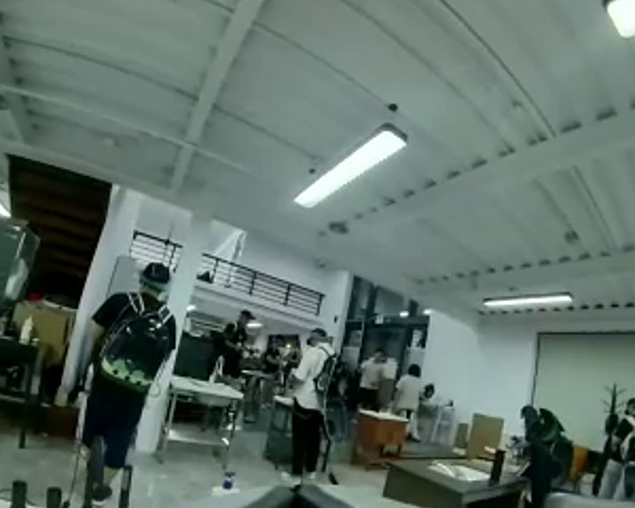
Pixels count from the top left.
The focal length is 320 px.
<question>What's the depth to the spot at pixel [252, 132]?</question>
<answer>261.1 centimeters</answer>
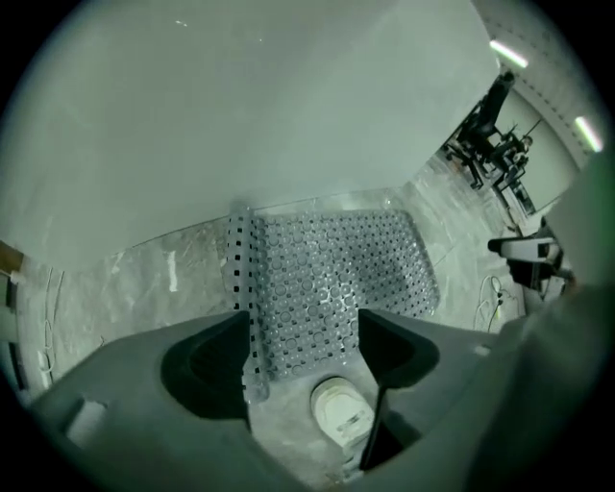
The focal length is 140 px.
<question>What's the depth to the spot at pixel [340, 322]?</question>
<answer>27.5 centimeters</answer>
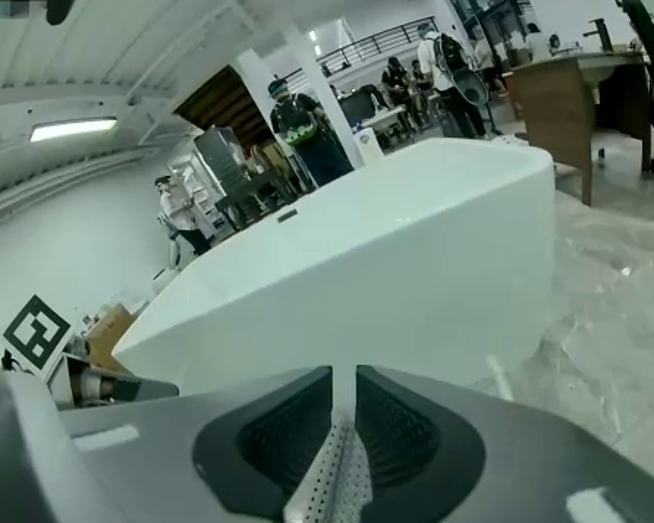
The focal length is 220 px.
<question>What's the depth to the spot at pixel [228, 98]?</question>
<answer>343.4 centimeters</answer>
